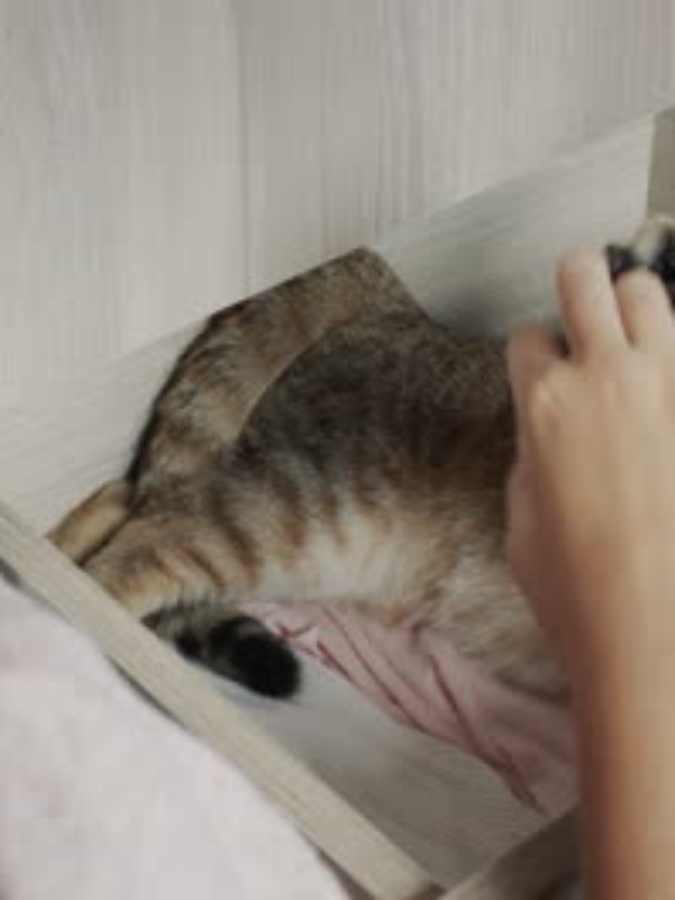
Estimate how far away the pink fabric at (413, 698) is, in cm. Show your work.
Endpoints: (264, 607), (573, 804)
Physical span: about 17.3 cm
Span in the image = sqrt((573 - 264)^2 + (804 - 607)^2) = 366 px
Focal length: about 2090 px
Depth = focal length * physical span / span in the image = 2090 * 17.3 / 366 = 98.8 cm
